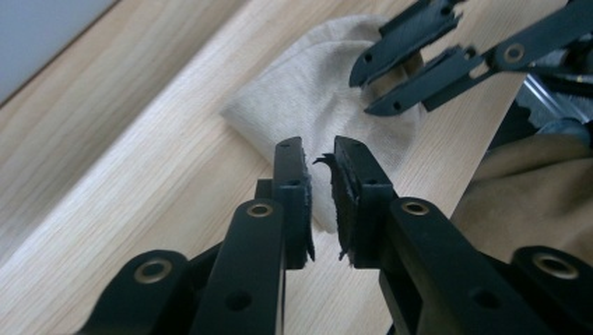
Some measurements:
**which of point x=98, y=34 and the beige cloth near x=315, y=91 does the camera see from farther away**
point x=98, y=34

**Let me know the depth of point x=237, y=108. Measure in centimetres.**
12.4 centimetres

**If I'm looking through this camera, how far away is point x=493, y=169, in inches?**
10.4 inches

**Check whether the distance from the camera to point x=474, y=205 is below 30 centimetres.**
yes

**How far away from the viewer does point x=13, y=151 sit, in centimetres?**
13.2 centimetres

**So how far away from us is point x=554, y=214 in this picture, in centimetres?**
22.0 centimetres

